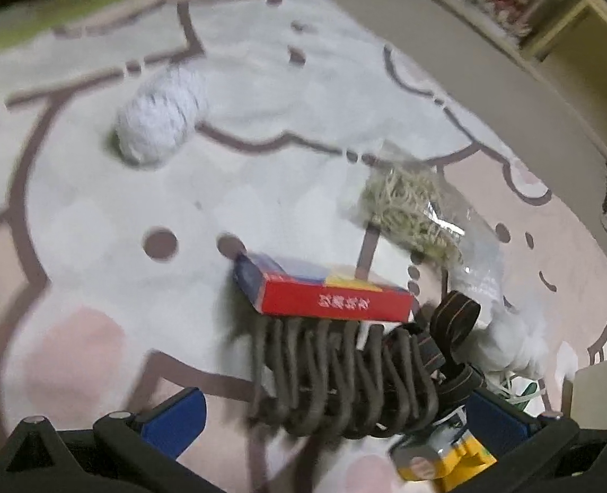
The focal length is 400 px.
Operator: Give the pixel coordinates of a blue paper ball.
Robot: I can't see the blue paper ball here.
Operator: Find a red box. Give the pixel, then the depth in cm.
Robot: (332, 301), 20 centimeters
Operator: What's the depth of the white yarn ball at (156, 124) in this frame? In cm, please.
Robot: From the lens, the white yarn ball at (156, 124) is about 22 centimeters away.
